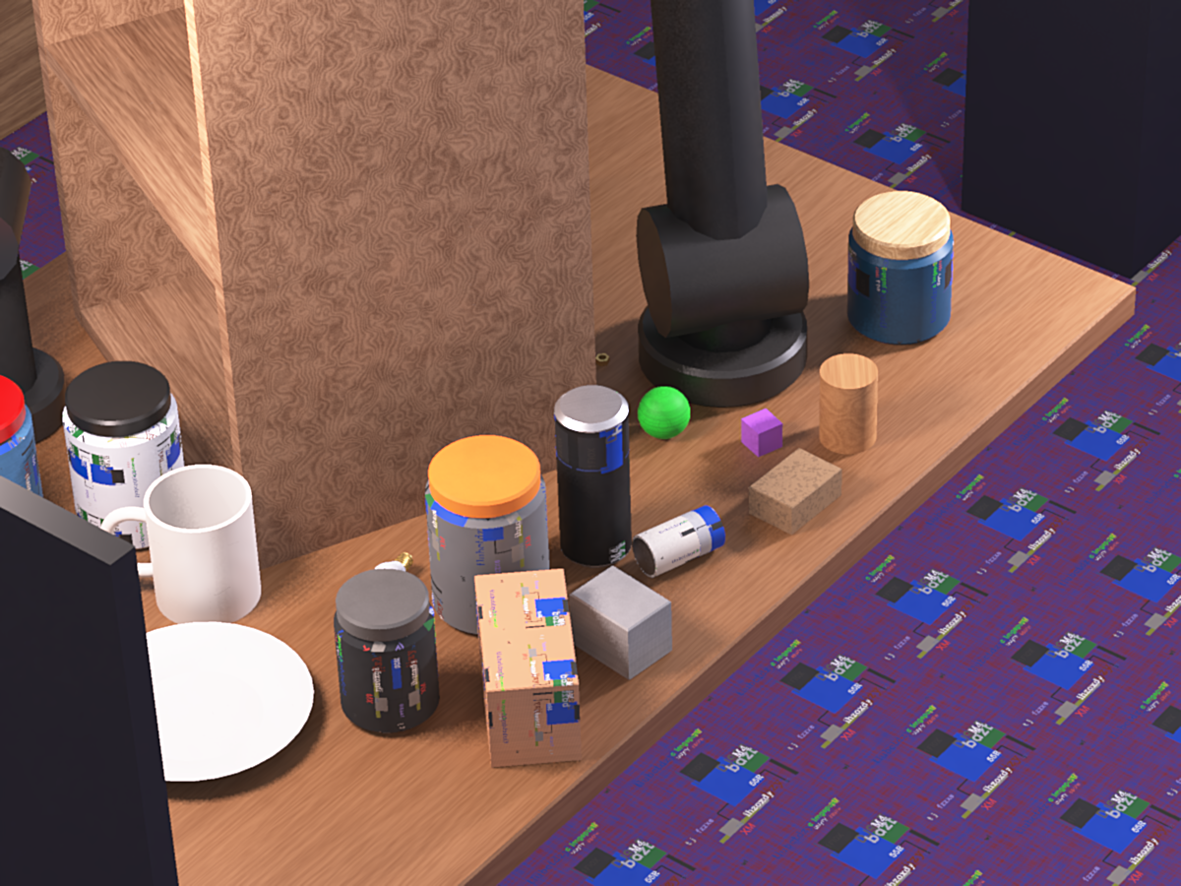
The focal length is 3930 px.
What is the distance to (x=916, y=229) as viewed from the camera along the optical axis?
3.041 metres

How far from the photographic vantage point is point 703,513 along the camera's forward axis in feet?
9.444

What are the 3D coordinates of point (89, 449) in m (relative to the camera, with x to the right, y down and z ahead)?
(-0.364, 0.005, 2.855)

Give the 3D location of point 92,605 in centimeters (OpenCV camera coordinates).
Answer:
(-27.9, 9.1, 219.8)

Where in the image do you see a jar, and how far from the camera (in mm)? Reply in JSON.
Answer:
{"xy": [119, 440], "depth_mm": 2848}

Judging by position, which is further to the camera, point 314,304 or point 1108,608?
point 1108,608

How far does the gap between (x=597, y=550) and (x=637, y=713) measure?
15.9 cm

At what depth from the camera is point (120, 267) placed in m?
3.121

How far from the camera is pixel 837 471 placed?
2.924 metres

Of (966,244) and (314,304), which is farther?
(966,244)

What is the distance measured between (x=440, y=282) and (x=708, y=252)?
0.248 metres

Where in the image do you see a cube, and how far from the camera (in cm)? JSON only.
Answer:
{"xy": [762, 432], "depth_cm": 296.9}

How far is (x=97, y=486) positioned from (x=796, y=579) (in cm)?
51.5

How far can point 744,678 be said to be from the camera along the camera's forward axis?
410.4cm

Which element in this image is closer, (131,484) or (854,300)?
(131,484)

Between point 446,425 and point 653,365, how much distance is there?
0.212 m

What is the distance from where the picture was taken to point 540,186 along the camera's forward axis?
281.4 centimetres

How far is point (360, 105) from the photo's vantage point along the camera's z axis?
2699mm

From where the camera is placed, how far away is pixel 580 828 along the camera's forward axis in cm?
393.4
